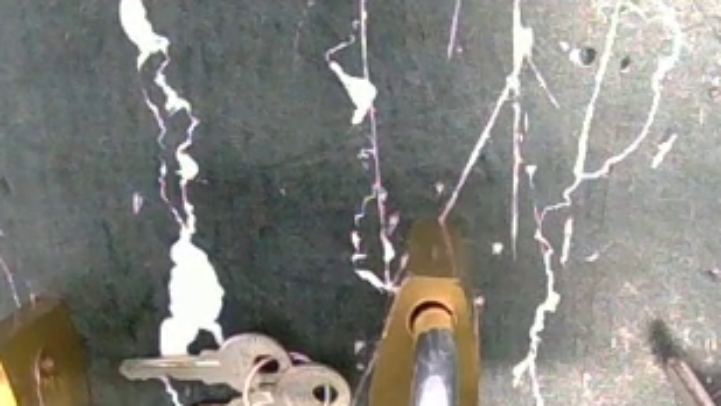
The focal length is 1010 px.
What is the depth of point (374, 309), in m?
0.20
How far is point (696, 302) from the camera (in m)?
0.20
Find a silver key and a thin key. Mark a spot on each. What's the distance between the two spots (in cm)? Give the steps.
Silver key: pixel (302, 397), depth ≈ 20.1 cm
Thin key: pixel (248, 358), depth ≈ 19.9 cm
Offset in the image plane ≈ 1.3 cm
Depth offset = 20.1 − 19.9 = 0.2 cm
Total distance = √(offset in the image plane² + depth offset²) = √(1.3² + 0.2²) = 1.3 cm
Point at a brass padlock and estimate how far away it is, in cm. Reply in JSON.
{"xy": [15, 404], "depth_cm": 17.2}
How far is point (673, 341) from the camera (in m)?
0.20
